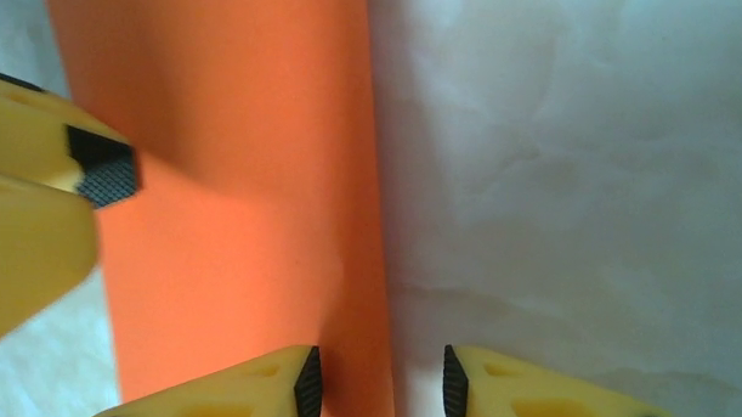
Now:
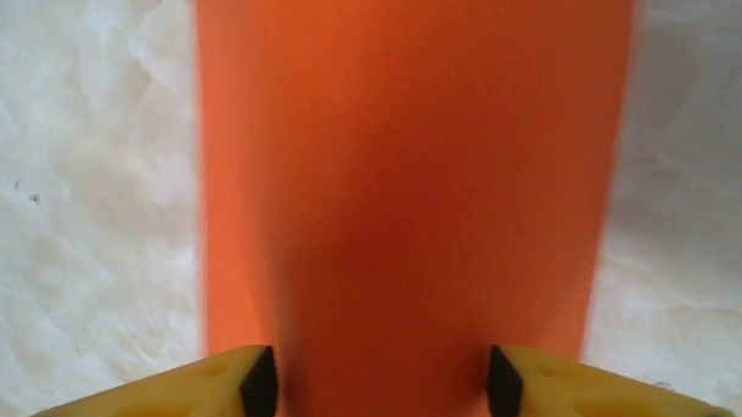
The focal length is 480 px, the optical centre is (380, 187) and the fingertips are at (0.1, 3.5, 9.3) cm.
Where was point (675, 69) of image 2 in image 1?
[533, 22]
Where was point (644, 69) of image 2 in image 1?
[493, 31]
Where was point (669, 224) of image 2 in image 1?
[572, 243]
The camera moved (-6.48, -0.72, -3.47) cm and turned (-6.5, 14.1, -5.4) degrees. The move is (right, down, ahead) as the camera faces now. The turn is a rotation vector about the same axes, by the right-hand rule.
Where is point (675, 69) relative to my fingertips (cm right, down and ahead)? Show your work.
In image 1: (533, 22)
Lens distortion: small
With the camera's turn undone = (533, 22) rotated by (6.5, -14.1, 5.4) degrees = (431, -22)
Disparity in x = 431 - 675 = -244 px
Pixels from centre = 431 - 380 = 51 px
Depth = (focal length × move right - pixels from centre × move ahead) / disparity = (480 × (-6.48) - 51 × (-3.47)) / (-244) = (-3110.4 - (-176.97)) / (-244) = -2933.43 / (-244) = 12.0 cm
Right of the camera = (x - centre x) × depth / focal length = (675 - 380) × 12.0 / 480 = 7.4 cm
Down from the camera = (y - centre y) × depth / focal length = (69 - 187) × 12.0 / 480 = -3.0 cm
Offset = (right, down, depth) - fingertips = (7.4, -3.0, 12.0) - (0.1, 3.5, 9.3) = (7.3, -6.5, 2.7) cm
Would the fingertips close on that exact spot? no
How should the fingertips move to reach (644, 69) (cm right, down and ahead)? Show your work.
In image 1: (493, 31)
Lens distortion: small
With the camera's turn undone = (493, 31) rotated by (6.5, -14.1, 5.4) degrees = (392, -20)
Disparity in x = 392 - 644 = -252 px
Pixels from centre = 392 - 380 = 12 px
Depth = (focal length × move right - pixels from centre × move ahead) / disparity = (480 × (-6.48) - 12 × (-3.47)) / (-252) = (-3110.4 - (-41.64)) / (-252) = -3068.76 / (-252) = 12.2 cm
Right of the camera = (x - centre x) × depth / focal length = (644 - 380) × 12.2 / 480 = 6.7 cm
Down from the camera = (y - centre y) × depth / focal length = (69 - 187) × 12.2 / 480 = -3.0 cm
Offset = (right, down, depth) - fingertips = (6.7, -3.0, 12.2) - (0.1, 3.5, 9.3) = (6.6, -6.5, 2.9) cm
Would the fingertips close on that exact spot? no
